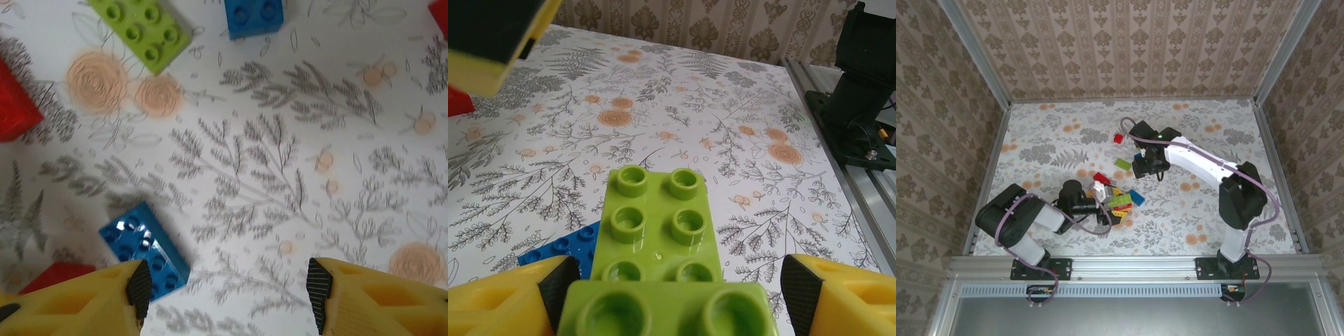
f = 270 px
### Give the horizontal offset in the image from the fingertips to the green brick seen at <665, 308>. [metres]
left 0.003 m

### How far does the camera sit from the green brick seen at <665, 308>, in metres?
around 0.054 m

